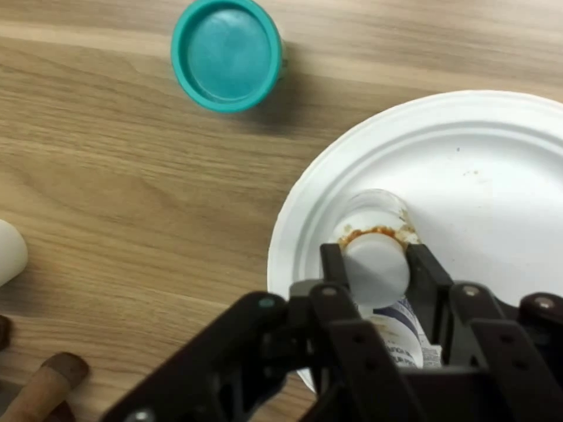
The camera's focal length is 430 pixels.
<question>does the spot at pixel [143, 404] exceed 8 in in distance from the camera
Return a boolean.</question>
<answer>false</answer>
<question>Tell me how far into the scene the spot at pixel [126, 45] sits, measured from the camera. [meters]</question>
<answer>That's 0.259 m.</answer>
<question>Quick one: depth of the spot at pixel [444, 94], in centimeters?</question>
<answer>Estimated at 21.2 cm.</answer>
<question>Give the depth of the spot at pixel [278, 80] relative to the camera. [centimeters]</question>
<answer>24.4 cm, roughly.</answer>
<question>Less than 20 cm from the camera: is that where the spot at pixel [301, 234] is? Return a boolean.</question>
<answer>false</answer>
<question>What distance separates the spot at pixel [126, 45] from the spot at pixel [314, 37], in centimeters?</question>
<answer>It comes to 11.2 cm.</answer>
